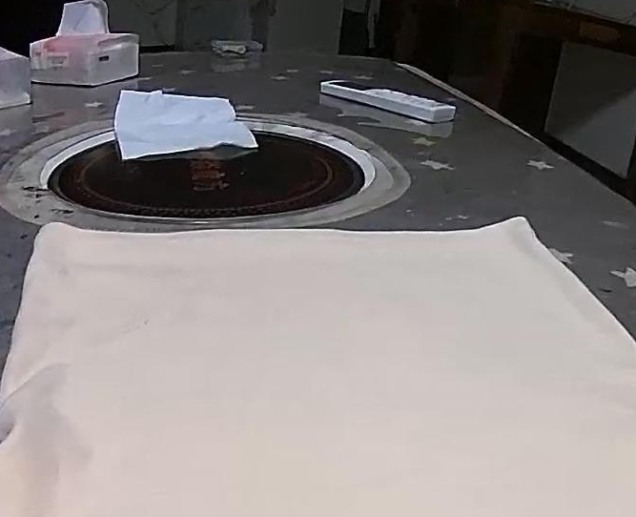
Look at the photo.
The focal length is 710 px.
**Question:** Measured from the camera, is the point at 577,63 farther than the point at 19,207? Format: JSON
**Answer:** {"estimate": true}

**Question:** Which one is more distant from the lens: the point at 635,66 or the point at 108,231? Format: JSON
**Answer:** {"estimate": "point at 635,66"}

**Question:** From the viewpoint of this shot, is the point at 149,277 under 32 inches away? Format: JSON
**Answer:** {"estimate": true}

**Question:** Find the depth of the point at 565,329. (in inches) Format: JSON
**Answer:** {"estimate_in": 12.7}

